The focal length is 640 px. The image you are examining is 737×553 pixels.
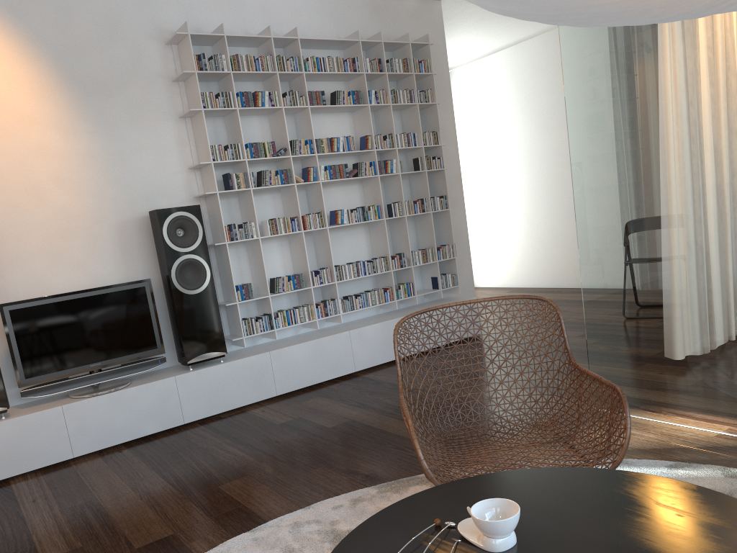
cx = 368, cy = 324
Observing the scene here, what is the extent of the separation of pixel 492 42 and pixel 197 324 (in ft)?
16.3

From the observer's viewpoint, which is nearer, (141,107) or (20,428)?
(20,428)

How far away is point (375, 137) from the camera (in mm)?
4793

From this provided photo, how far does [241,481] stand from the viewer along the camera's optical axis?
293 cm

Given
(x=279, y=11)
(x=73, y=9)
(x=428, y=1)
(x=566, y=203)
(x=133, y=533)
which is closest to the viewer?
(x=133, y=533)

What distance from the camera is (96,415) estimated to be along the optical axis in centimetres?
363

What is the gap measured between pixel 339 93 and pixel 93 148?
1734 millimetres

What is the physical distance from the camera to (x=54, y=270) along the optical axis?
12.4 feet

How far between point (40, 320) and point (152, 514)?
1.52 m

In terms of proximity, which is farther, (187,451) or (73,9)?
(73,9)

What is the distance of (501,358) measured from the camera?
4.47 m

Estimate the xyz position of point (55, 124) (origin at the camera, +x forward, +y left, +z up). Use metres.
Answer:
(3.75, 1.84, 1.17)

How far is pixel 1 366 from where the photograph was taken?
366cm

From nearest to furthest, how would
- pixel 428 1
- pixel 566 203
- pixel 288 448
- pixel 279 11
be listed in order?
1. pixel 288 448
2. pixel 279 11
3. pixel 428 1
4. pixel 566 203

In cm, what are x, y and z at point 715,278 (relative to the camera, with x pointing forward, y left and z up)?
(257, -140, 19)

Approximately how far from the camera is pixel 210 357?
13.2ft

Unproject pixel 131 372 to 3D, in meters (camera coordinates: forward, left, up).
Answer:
(3.88, 1.45, -0.29)

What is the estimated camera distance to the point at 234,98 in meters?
4.13

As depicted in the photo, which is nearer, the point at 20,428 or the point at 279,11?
the point at 20,428

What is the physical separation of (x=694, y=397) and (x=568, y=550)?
6.33ft

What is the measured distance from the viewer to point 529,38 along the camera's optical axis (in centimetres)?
694

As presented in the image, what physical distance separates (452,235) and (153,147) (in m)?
2.41

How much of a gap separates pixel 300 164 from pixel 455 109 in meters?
4.06
